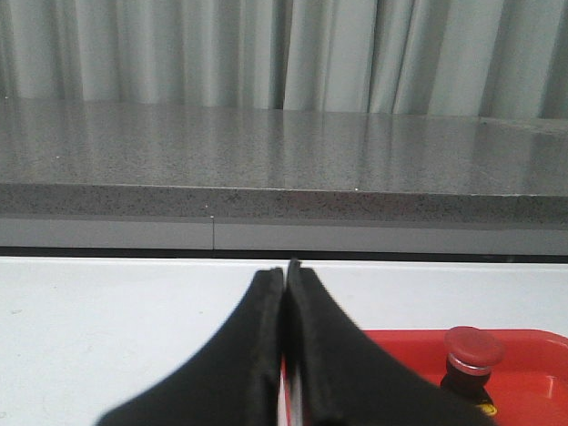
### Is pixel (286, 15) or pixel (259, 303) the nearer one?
Pixel (259, 303)

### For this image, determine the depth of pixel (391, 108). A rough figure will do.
44 inches

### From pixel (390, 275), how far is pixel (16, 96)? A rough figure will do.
41 inches

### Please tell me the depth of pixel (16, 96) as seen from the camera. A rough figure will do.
44 inches

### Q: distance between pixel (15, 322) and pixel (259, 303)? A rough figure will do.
18 inches

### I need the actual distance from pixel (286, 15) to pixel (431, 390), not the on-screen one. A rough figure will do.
44 inches

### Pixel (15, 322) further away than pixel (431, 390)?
Yes

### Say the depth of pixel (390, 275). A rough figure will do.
22 inches

